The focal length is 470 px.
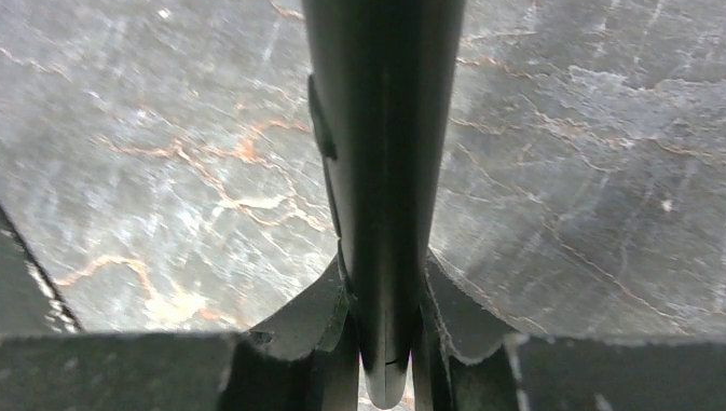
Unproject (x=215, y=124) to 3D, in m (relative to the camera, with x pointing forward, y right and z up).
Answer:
(0.242, -0.075, 0.041)

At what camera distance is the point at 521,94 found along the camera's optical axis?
179mm

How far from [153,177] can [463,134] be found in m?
0.167

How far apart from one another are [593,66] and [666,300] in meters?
0.088

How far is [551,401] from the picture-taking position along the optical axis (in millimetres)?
31

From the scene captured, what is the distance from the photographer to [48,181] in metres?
0.291

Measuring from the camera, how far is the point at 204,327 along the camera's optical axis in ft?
0.749

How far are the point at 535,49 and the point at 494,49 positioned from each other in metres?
0.016

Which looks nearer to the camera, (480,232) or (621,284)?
(621,284)

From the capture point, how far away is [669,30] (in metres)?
0.160

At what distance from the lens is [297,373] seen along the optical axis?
0.046 metres

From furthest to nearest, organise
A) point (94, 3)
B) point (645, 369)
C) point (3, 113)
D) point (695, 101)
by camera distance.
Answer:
1. point (3, 113)
2. point (94, 3)
3. point (695, 101)
4. point (645, 369)

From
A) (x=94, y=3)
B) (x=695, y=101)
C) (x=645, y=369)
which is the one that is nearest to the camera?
(x=645, y=369)

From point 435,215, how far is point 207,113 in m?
0.134

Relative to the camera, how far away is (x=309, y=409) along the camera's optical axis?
2.20 inches

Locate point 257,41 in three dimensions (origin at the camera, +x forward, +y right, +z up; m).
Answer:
(0.238, -0.053, 0.083)

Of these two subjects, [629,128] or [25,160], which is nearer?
[629,128]

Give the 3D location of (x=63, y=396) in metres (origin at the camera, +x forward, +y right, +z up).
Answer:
(0.033, -0.020, -0.013)

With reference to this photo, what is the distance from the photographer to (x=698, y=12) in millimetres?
156

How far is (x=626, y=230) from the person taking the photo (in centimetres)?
15.8

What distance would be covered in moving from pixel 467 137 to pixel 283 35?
10.9 centimetres

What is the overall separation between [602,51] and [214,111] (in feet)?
0.599

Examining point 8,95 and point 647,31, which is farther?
point 8,95
